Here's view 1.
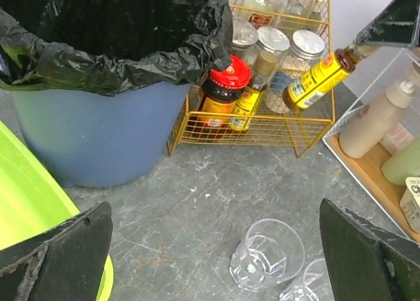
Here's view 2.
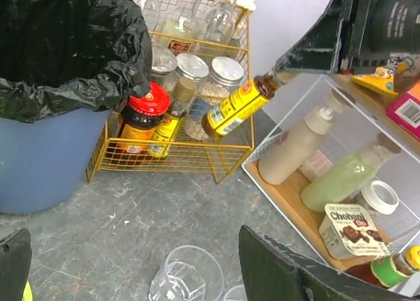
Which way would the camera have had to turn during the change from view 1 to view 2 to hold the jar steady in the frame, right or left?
left
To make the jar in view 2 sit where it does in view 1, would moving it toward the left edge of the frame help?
no
